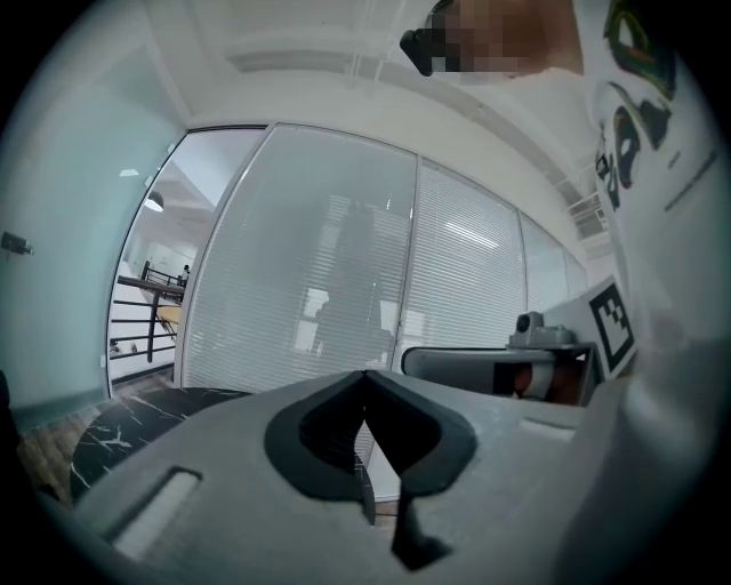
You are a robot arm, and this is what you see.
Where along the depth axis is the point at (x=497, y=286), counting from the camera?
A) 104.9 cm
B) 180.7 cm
A)
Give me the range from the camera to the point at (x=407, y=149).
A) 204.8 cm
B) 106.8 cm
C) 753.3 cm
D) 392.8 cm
B)
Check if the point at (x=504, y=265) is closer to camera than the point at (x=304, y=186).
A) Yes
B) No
B)
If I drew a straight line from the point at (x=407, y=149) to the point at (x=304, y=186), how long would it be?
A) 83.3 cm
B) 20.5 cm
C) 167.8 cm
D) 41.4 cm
A)
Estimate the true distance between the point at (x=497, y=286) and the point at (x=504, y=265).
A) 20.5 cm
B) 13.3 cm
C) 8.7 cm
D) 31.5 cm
A)
